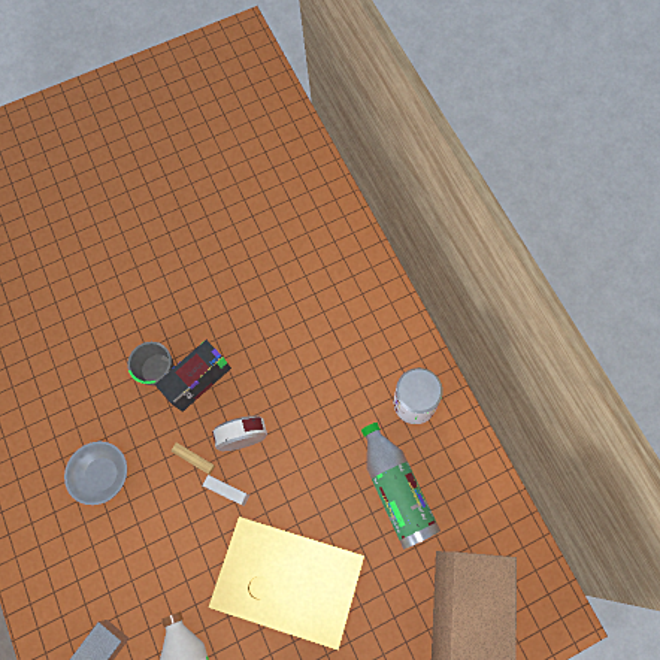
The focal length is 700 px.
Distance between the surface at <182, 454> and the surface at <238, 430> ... 12.7 cm
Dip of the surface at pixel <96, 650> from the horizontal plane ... 0 degrees
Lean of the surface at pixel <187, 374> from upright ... 89 degrees
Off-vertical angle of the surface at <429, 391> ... 90 degrees
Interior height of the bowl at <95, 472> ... 2.4 cm
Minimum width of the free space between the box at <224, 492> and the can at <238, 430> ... 4.2 cm
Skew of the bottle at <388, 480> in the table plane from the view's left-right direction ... 66 degrees
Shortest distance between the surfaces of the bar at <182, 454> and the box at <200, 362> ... 5.3 cm
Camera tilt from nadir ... 17 degrees
